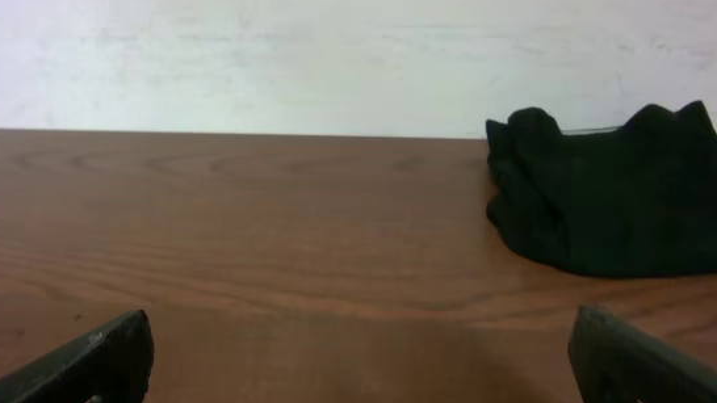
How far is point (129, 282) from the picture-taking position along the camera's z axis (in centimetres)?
36.3

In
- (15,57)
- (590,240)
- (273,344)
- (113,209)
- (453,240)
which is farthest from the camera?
(15,57)

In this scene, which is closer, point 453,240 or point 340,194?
point 453,240

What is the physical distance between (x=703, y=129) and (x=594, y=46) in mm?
160

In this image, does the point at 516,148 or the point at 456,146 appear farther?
the point at 456,146

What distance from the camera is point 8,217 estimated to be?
0.452 m

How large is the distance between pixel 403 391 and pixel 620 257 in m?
0.215

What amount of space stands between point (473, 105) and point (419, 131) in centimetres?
8.2

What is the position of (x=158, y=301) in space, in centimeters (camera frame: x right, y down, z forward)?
(-16.1, 8.0, 34.4)

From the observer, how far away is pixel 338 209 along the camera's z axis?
1.497 feet

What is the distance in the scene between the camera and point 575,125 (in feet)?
1.889

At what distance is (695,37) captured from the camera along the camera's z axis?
19.95 inches

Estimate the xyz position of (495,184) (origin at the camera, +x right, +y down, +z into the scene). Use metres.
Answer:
(0.159, -0.020, 0.495)

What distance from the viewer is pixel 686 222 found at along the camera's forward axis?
0.369 m

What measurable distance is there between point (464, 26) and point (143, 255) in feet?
1.476

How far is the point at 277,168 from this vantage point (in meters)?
0.537

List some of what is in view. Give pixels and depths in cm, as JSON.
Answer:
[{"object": "folded black garment", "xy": [637, 210], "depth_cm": 38.1}]

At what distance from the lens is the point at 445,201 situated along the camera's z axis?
466mm
